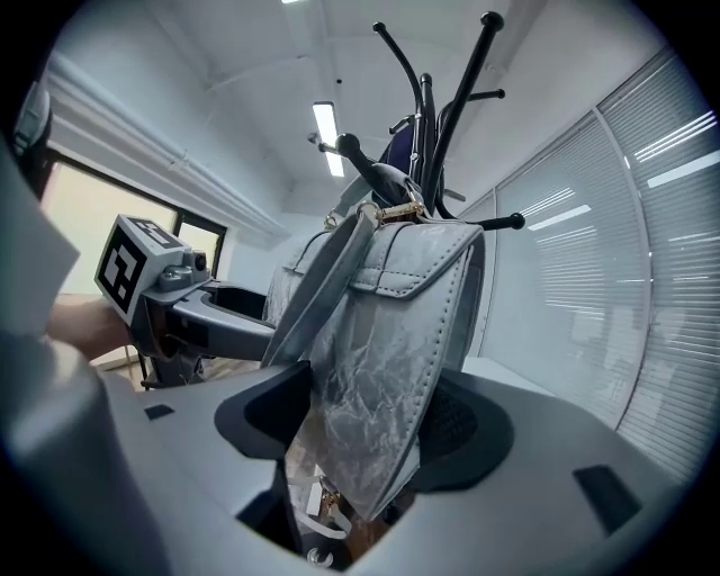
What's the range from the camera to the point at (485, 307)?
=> ~125.6 cm
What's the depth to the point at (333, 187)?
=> ~312.9 cm
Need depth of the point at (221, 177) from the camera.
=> ~157.0 cm
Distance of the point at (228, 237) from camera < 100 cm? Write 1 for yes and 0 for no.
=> 0
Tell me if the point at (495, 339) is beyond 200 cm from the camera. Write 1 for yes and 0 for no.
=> 0
